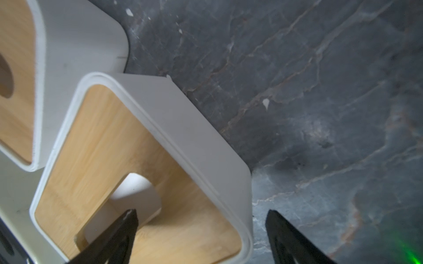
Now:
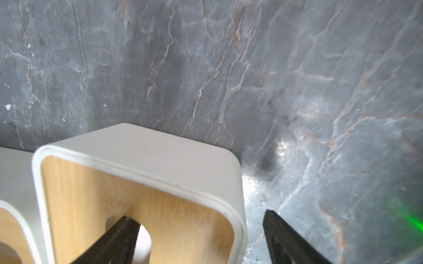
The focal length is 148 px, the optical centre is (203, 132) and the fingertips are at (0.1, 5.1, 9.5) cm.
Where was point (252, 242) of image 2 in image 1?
[261, 199]
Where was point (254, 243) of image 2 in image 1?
[262, 200]
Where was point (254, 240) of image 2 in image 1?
[264, 198]
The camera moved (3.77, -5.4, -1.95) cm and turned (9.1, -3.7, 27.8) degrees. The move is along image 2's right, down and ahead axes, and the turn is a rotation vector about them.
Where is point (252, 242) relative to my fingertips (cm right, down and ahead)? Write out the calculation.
In image 1: (261, 199)
Lens distortion: small
With the camera's turn undone = (261, 199) rotated by (-9.1, 3.7, -27.8) degrees = (310, 189)
Parallax in x = 310 - 252 = 58 px
Pixels from centre = 310 - 203 = 107 px
Depth = (focal length × move right - pixels from centre × move ahead) / parallax = (148 × 3.77 - 107 × (-1.95)) / 58 = (557.96 - (-208.65)) / 58 = 766.61 / 58 = 13.2 cm
Right of the camera ≈ 4.4 cm
Down from the camera ≈ 9.2 cm
From the fingertips = (right, down, depth) - fingertips = (4.4, 9.2, 13.2) - (0.1, 5.1, 9.5) = (4.3, 4.1, 3.7) cm
Is that point where the fingertips would close? no
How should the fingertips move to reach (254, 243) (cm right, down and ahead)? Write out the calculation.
In image 1: (262, 200)
Lens distortion: small
With the camera's turn undone = (262, 200) rotated by (-9.1, 3.7, -27.8) degrees = (312, 190)
Parallax in x = 312 - 254 = 58 px
Pixels from centre = 312 - 203 = 109 px
Depth = (focal length × move right - pixels from centre × move ahead) / parallax = (148 × 3.77 - 109 × (-1.95)) / 58 = (557.96 - (-212.55)) / 58 = 770.51 / 58 = 13.3 cm
Right of the camera ≈ 4.5 cm
Down from the camera ≈ 9.3 cm
From the fingertips = (right, down, depth) - fingertips = (4.5, 9.3, 13.3) - (0.1, 5.1, 9.5) = (4.4, 4.2, 3.8) cm
Is that point where the fingertips would close? no
